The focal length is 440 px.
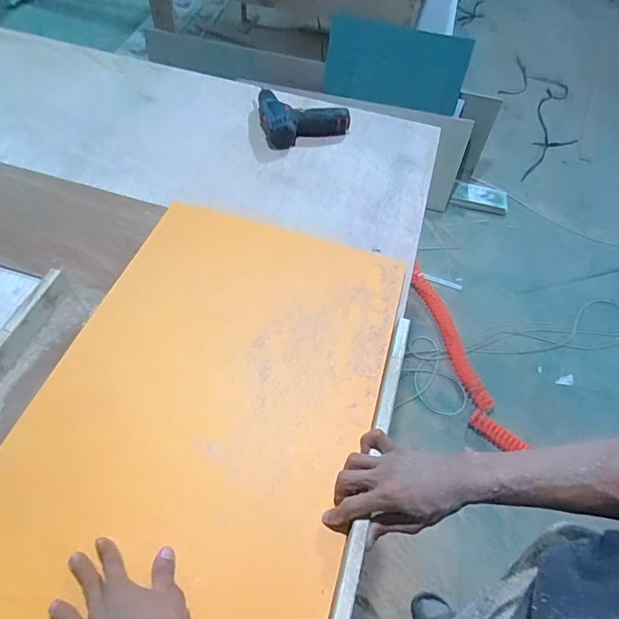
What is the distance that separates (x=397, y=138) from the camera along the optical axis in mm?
958

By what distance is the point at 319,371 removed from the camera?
0.618 meters

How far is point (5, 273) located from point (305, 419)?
537 millimetres

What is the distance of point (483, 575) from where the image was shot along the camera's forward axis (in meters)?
1.176

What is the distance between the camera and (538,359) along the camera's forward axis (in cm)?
156.6

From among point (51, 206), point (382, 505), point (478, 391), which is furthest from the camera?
point (478, 391)

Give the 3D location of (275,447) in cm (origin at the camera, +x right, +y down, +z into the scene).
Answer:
(-4.2, 17.3, 55.3)

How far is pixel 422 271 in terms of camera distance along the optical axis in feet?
5.764

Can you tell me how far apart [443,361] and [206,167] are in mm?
1051

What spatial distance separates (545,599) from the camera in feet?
1.092

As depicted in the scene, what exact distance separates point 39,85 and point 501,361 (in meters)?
1.577

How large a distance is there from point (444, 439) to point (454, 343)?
1.177 feet

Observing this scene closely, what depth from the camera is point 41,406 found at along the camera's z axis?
58.9 cm

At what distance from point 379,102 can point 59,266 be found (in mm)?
1542

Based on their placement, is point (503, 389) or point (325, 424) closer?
point (325, 424)

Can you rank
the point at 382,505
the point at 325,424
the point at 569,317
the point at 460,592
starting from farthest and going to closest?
the point at 569,317
the point at 460,592
the point at 325,424
the point at 382,505

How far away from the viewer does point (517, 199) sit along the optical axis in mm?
2021

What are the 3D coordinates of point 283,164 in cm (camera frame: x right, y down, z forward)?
(-5.4, -30.2, 91.5)

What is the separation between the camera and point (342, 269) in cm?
73.7

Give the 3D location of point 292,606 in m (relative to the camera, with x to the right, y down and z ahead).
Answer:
(-0.018, 0.320, 0.476)

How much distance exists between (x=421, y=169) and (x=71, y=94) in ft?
2.641

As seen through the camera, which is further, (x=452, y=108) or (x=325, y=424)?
(x=452, y=108)

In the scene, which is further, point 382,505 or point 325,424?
point 325,424
